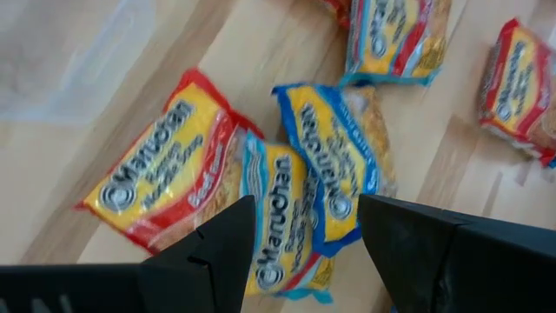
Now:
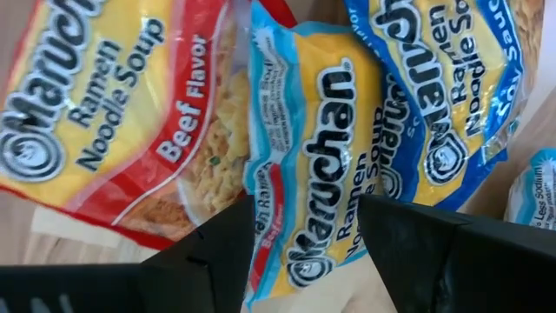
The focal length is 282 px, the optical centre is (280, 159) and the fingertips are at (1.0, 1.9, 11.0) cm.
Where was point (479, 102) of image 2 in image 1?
[356, 181]
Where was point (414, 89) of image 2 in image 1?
[320, 170]
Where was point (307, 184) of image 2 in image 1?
[268, 214]
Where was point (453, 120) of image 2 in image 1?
[341, 187]
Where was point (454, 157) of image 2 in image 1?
[344, 207]
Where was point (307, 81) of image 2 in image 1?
[270, 163]
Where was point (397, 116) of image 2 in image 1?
[313, 183]
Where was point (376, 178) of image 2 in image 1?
[307, 216]
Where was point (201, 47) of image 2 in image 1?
[220, 148]
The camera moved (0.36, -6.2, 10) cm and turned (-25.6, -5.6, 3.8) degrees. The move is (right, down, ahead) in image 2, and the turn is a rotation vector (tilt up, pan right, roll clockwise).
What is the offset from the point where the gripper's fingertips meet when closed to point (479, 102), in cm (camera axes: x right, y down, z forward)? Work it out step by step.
Match in image 1: (356, 181)
Lens distortion: small
Without the rotation = (356, 181) rotated by (25.6, 5.6, -3.8) degrees = (391, 42)
Disparity in x = 391 − 479 = -88 px
Pixels from centre = 391 − 280 = 111 px
Depth = (focal length × move right − pixels from centre × move ahead) / disparity = (282 × 0.36 − 111 × 10) / (-88) = (101.52 − 1110) / (-88) = -1008.48 / (-88) = 11.5 cm
Right of the camera = (x − centre x) × depth / focal length = (479 − 280) × 11.5 / 282 = 8.1 cm
Down from the camera = (y − centre y) × depth / focal length = (102 − 159) × 11.5 / 282 = -2.3 cm
From the fingertips = (right, down, depth) − fingertips = (8.1, -2.3, 11.5) − (1.0, 1.9, 11.0) = (7.1, -4.2, 0.5) cm
Between the fingers? no
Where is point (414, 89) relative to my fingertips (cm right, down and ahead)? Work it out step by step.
Match in image 1: (320, 170)
Lens distortion: small
Without the rotation = (320, 170) rotated by (25.6, 5.6, -3.8) degrees = (350, 32)
Disparity in x = 350 − 414 = -64 px
Pixels from centre = 350 − 280 = 70 px
Depth = (focal length × move right − pixels from centre × move ahead) / disparity = (282 × 0.36 − 70 × 10) / (-64) = (101.52 − 700) / (-64) = -598.48 / (-64) = 9.4 cm
Right of the camera = (x − centre x) × depth / focal length = (414 − 280) × 9.4 / 282 = 4.5 cm
Down from the camera = (y − centre y) × depth / focal length = (89 − 159) × 9.4 / 282 = -2.3 cm
From the fingertips = (right, down, depth) − fingertips = (4.5, -2.3, 9.4) − (1.0, 1.9, 11.0) = (3.5, -4.2, -1.6) cm
Between the fingers? no
